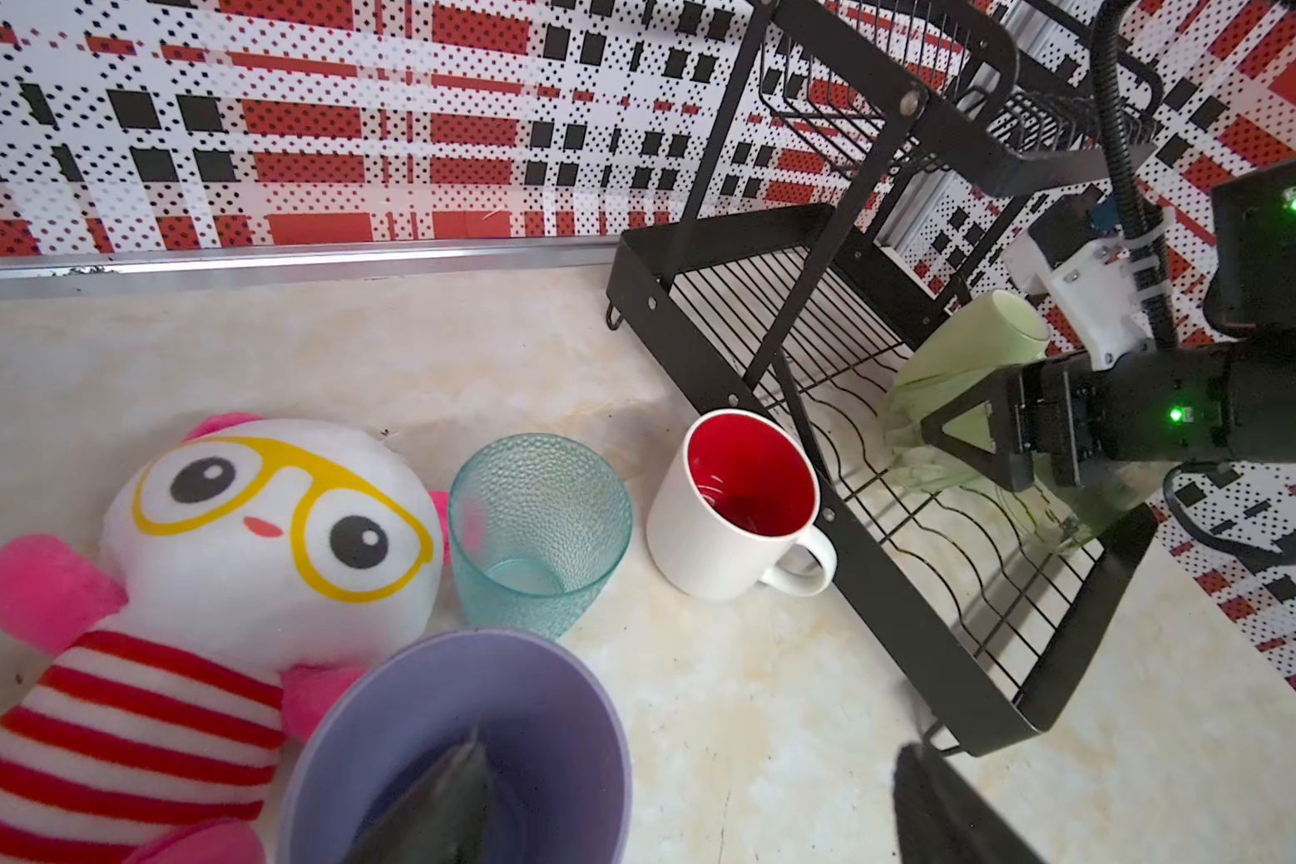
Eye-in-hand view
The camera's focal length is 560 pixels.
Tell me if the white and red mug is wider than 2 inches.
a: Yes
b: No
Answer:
a
